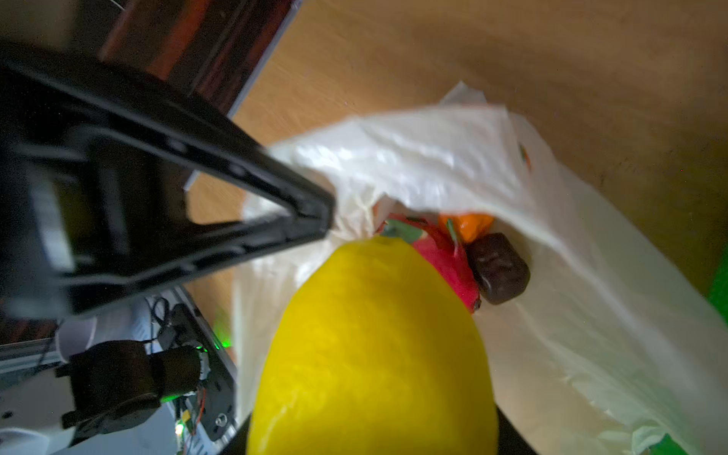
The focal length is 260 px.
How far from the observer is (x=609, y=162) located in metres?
0.250

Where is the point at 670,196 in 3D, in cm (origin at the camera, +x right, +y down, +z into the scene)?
(28.4, -2.7, 22.7)

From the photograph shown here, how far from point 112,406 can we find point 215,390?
0.400 ft

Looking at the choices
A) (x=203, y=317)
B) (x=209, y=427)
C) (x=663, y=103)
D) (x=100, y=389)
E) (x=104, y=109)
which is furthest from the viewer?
(x=203, y=317)

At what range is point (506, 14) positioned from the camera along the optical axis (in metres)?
0.313

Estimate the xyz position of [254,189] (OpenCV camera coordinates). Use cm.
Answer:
(-3.7, -1.2, 8.8)

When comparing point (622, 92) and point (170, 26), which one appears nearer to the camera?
point (622, 92)

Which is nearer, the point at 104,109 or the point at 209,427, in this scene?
the point at 104,109

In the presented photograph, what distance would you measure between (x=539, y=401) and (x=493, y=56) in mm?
363

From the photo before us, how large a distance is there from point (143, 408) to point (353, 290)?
0.397m

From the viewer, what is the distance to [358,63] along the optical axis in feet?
1.274

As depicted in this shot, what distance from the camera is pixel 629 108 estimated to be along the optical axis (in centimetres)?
25.0

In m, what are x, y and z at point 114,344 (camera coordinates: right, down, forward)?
(-0.292, 0.128, 0.311)

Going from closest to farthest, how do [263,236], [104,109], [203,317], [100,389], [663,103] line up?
[104,109] → [263,236] → [663,103] → [100,389] → [203,317]

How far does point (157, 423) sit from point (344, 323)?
561 mm

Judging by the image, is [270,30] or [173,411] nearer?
[173,411]

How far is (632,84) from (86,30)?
66.8 centimetres

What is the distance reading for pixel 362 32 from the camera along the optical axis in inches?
15.54

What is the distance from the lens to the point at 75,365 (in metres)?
0.283

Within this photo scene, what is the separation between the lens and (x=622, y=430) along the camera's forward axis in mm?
213

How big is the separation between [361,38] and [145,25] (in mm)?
325

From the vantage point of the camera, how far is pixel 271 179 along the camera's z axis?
0.085 meters

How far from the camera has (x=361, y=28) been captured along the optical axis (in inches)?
15.61
